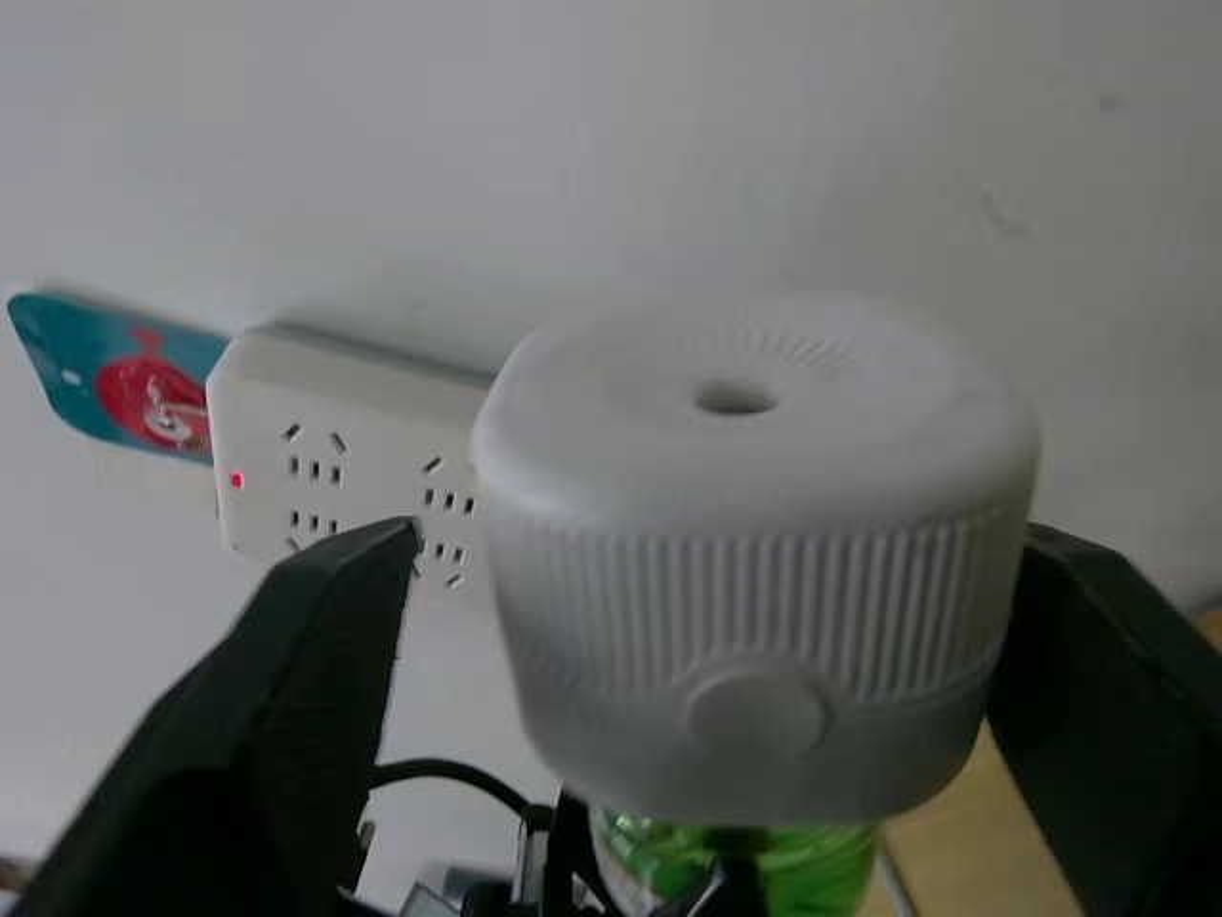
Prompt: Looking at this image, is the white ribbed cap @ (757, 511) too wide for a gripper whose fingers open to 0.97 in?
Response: Yes.

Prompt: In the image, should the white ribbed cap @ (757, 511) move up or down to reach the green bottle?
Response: Down.

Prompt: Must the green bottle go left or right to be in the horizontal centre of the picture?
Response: Left.

